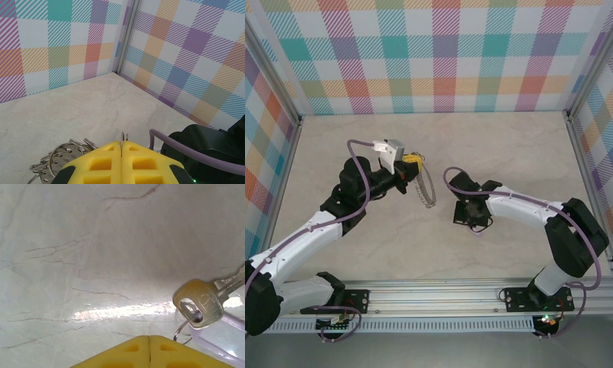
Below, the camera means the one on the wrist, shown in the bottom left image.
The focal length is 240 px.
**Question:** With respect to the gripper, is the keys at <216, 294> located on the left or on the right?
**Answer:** right

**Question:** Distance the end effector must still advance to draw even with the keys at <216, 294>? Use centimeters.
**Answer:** 3

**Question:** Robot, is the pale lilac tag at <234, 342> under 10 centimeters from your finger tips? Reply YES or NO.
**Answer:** YES

